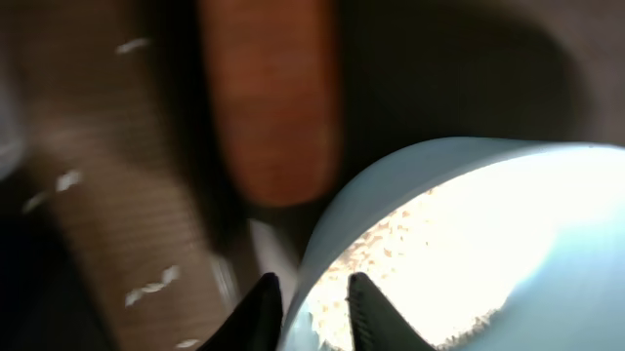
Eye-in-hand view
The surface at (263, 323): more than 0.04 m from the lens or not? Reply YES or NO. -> YES
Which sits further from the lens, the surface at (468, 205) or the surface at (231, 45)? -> the surface at (468, 205)
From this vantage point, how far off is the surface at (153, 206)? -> 0.108 m
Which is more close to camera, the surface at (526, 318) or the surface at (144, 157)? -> the surface at (144, 157)
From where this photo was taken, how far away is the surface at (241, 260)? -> 0.120 m
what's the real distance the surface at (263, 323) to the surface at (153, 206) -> 0.063 m
